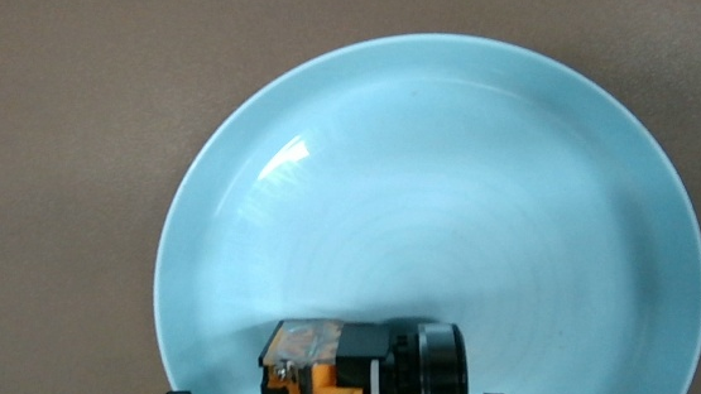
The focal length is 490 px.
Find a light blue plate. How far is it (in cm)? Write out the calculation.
Pixel: (466, 181)
Opposite edges: (163, 359), (692, 205)
Apparent span = sqrt((692 - 163)^2 + (359 - 205)^2) = 551 px
Physical span: about 18.3 cm
Depth = focal length * physical span / apparent span = 490 * 18.3 / 551 = 16.3 cm
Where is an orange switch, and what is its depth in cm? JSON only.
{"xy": [364, 382], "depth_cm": 15.3}
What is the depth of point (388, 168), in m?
0.169
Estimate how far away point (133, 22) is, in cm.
17.0
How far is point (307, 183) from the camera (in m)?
0.172
